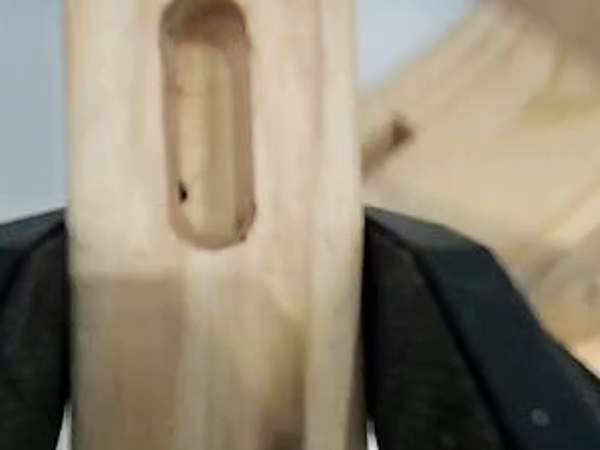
Q: depth of pixel (170, 225)
A: About 80mm
Q: depth of pixel (296, 74)
A: About 84mm
Q: depth of pixel (82, 160)
A: About 79mm
Q: depth of pixel (242, 335)
A: About 80mm
Q: depth of pixel (172, 409)
A: About 79mm
Q: depth of pixel (50, 393)
A: About 74mm
